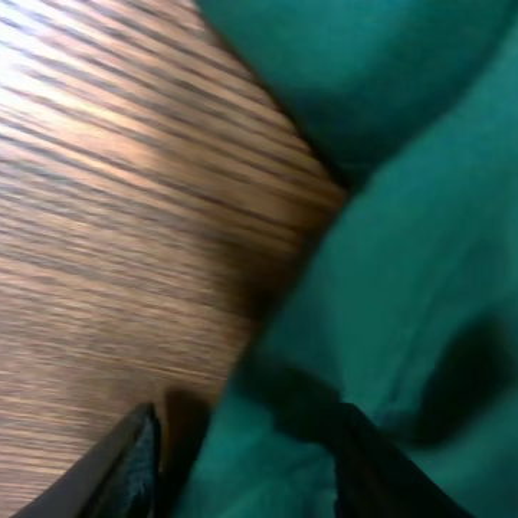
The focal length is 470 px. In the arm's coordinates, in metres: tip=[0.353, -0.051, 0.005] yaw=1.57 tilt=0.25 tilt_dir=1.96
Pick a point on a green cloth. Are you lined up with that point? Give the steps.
Green cloth: pixel (495, 311)
Going straight down, the gripper lands at: (232, 382)
Error right in the image: about 0.071 m
Error up in the image: about 0.010 m
Image right, in the arm's axes = (cos(yaw), sin(yaw)) = (cos(1.57), sin(1.57)) = (0.001, 1.000)
Image up, in the arm's axes = (-sin(yaw), cos(yaw)) = (-1.000, 0.001)
Move = error right * image right + error up * image up = 0.071 * (0.001, 1.000) + 0.010 * (-1.000, 0.001) = (-0.010, 0.071) m
Target = tip + move = (0.353, -0.051) + (-0.010, 0.071) = (0.343, 0.020) m
Length of the move = sqrt((-0.010)^2 + 0.071^2) = 0.072 m
Lined up (within 0.02 m)? 0.072 >= 0.02, so no
